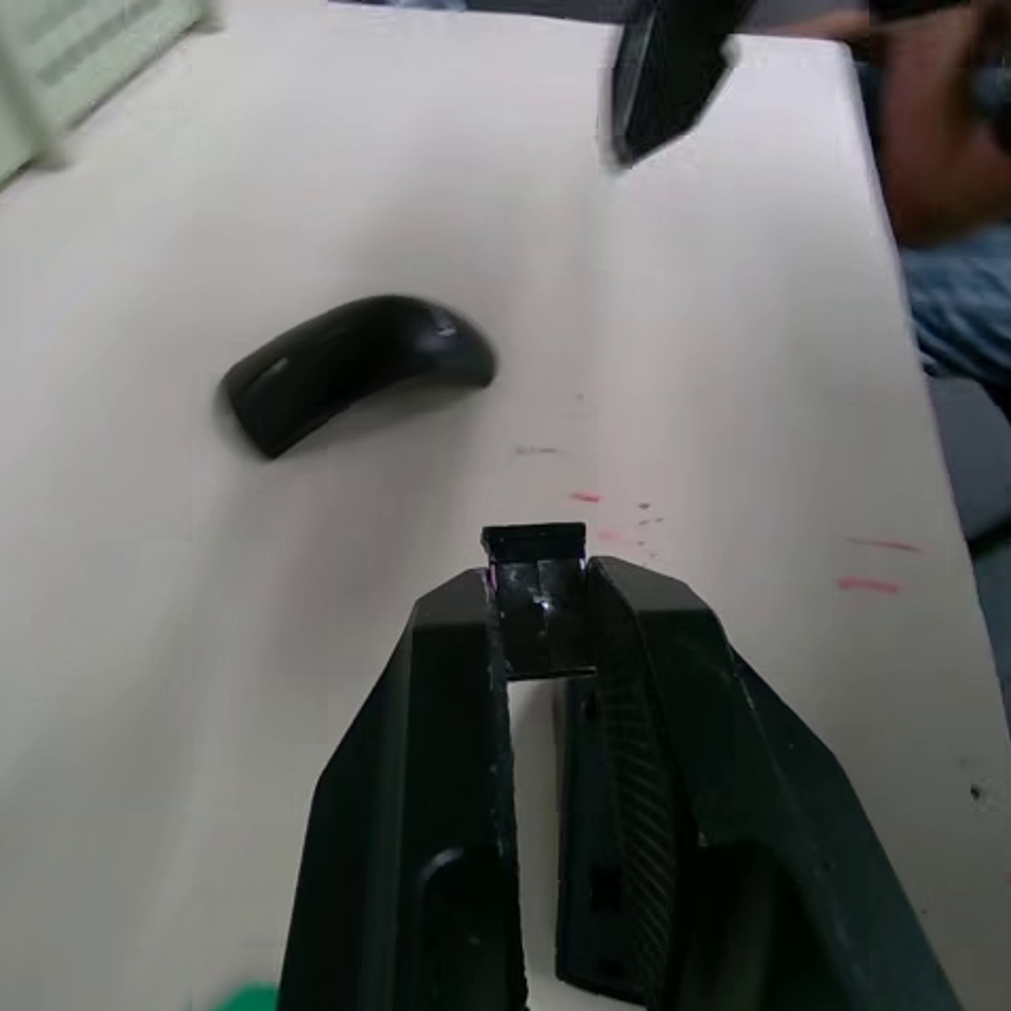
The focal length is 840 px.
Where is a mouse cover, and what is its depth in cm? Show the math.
Pixel: (354, 371)
Opposite edges: (227, 409), (474, 326)
Apparent size = √((474 − 227)² + (409 − 326)²) = 261 px
Actual size ≈ 10.0 cm
Distance from the camera = focal length × actual size ÷ apparent size = 840 × 10.0 ÷ 261 = 32.2 cm
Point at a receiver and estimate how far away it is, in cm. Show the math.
Pixel: (531, 574)
Opposite edges: (533, 526), (541, 678)
Apparent size = √((541 − 533)² + (678 − 526)²) = 152 px
Actual size ≈ 1.9 cm
Distance from the camera = focal length × actual size ÷ apparent size = 840 × 1.9 ÷ 152 = 10.5 cm
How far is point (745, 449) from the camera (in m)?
0.313
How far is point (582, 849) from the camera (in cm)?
19.7
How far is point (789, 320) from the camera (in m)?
0.364
